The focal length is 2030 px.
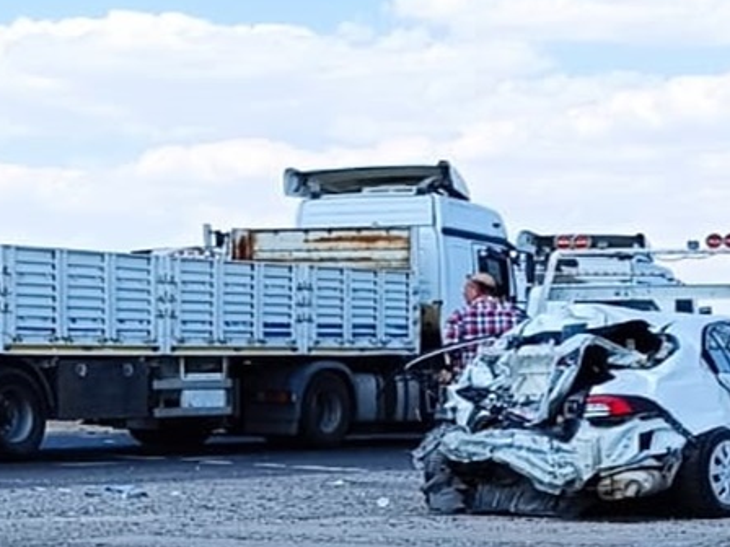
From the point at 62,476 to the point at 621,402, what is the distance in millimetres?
7522

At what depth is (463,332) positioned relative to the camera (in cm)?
1950

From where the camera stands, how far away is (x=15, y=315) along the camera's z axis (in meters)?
22.0

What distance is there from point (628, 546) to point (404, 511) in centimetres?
309

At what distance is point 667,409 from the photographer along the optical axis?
14.0 metres

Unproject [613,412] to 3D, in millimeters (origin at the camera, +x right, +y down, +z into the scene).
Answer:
(1717, 963, 13958)

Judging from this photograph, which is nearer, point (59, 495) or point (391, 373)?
point (59, 495)

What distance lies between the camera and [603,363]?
14285 mm

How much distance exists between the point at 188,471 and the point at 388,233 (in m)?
7.08

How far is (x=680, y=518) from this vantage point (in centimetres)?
1424

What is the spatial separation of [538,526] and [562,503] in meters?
0.59

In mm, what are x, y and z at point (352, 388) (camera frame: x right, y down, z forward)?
(-159, 1500, 26540)

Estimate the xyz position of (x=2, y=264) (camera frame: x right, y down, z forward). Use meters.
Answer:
(-3.84, -0.09, 21.86)

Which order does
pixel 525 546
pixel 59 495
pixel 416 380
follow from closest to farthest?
pixel 525 546
pixel 59 495
pixel 416 380

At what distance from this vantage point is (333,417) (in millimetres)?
26324

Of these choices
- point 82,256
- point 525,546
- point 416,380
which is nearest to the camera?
point 525,546

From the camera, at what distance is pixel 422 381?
27.3m

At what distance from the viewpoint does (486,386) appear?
14681 mm

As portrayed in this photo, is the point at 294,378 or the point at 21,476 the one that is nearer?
the point at 21,476

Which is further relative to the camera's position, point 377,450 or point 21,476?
point 377,450

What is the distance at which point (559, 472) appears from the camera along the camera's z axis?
14.0 metres

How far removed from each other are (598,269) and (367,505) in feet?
31.9

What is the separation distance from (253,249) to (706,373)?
1325cm
